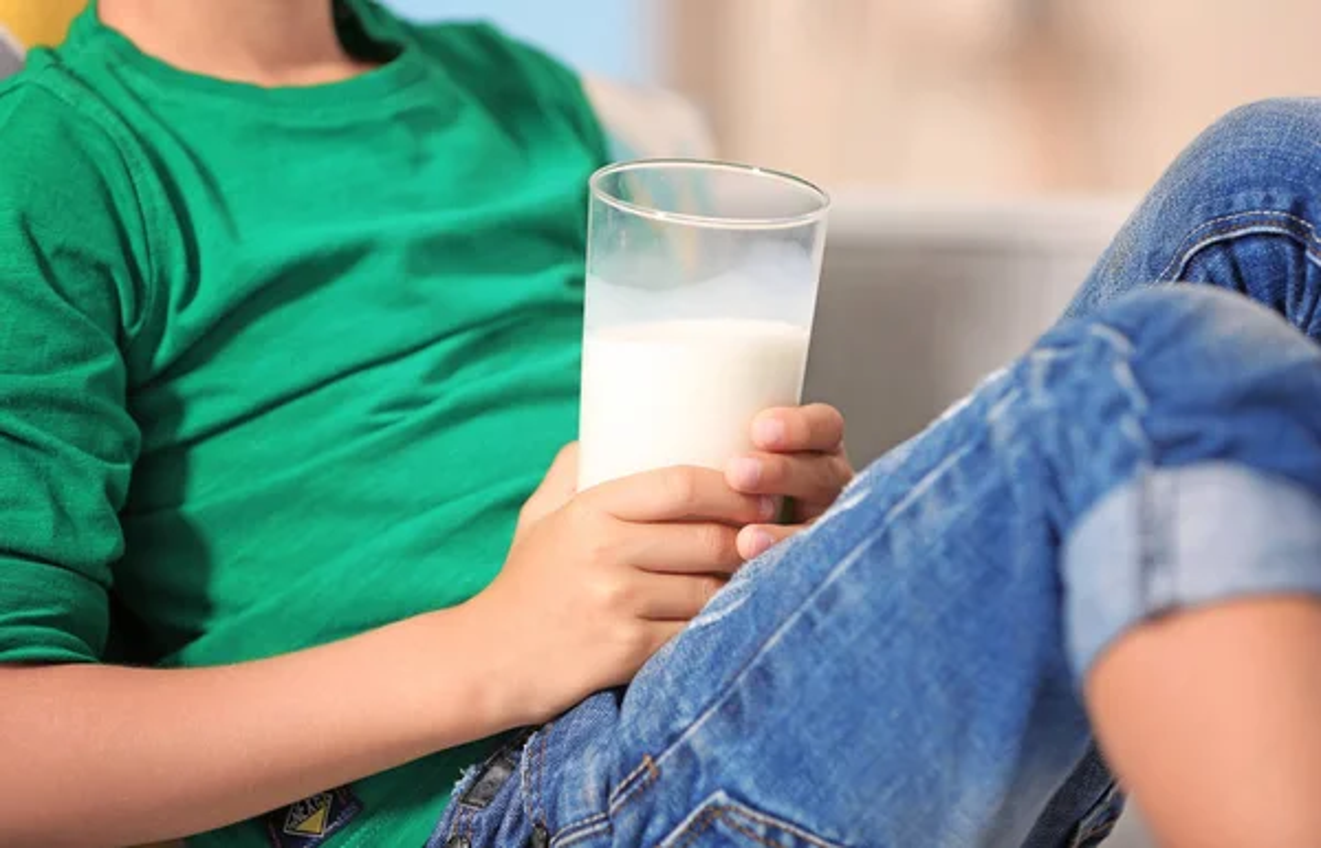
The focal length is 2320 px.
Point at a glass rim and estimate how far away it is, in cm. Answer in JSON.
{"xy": [712, 219], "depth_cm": 70.1}
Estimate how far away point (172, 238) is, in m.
0.832
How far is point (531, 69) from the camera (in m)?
1.043
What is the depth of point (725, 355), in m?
0.708
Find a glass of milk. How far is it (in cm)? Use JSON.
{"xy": [694, 311], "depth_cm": 71.9}
